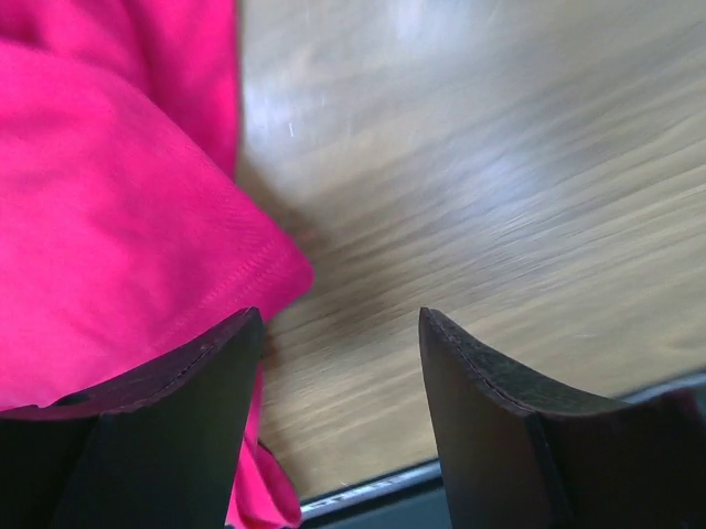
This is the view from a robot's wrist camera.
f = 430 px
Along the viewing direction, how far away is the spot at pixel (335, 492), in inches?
8.6 in
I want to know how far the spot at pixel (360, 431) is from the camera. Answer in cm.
20.6 cm
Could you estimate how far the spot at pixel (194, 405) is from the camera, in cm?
8.6 cm
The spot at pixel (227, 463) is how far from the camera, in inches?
4.2 in
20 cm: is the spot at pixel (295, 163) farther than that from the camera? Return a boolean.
false
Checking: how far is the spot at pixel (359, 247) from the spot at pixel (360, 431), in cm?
9.2 cm
